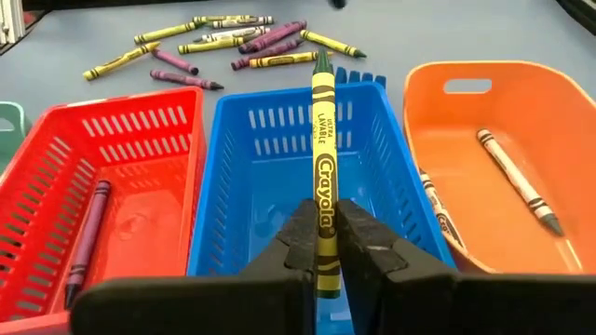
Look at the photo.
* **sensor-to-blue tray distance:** 23 centimetres
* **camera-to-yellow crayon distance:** 11 centimetres
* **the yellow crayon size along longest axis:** 9 centimetres
